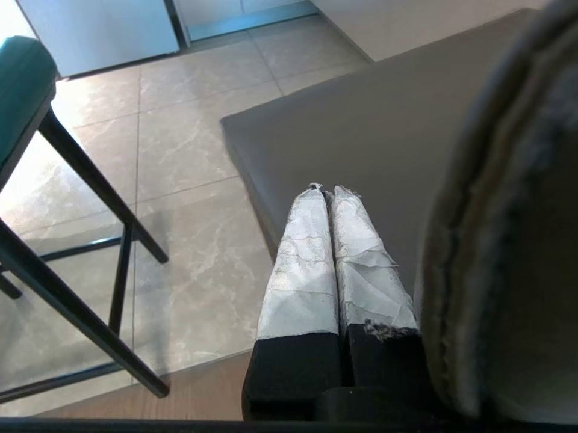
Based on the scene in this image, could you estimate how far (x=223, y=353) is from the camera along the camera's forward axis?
0.898 meters

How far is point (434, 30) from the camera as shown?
107.7 centimetres

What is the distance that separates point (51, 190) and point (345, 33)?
1.390 metres

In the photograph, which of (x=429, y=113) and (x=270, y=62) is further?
(x=270, y=62)

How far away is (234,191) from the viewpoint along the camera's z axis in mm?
1299

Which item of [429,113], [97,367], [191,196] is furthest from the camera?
[191,196]

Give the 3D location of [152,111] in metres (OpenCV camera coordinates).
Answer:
(-0.618, -0.477, 1.764)

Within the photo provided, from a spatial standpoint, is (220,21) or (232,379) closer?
(232,379)

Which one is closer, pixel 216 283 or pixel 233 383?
pixel 233 383

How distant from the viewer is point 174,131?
1.615 metres

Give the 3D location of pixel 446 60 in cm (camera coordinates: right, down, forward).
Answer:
(19.6, -19.5, 48.3)

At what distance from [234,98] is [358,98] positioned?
4.572 feet

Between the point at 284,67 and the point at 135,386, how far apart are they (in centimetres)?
154.2

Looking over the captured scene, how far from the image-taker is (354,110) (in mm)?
429

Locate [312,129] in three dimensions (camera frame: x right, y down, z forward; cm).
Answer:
(2.5, -9.3, 41.5)

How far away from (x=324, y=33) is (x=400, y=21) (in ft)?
3.050

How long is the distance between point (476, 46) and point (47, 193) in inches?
57.90

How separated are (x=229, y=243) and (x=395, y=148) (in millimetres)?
809

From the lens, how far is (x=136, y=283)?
1078 millimetres

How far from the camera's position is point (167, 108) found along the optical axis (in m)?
1.764

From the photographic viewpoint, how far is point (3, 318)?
1040mm

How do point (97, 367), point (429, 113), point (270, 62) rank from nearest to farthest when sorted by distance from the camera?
point (429, 113) → point (97, 367) → point (270, 62)

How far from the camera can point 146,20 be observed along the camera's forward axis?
200.0cm
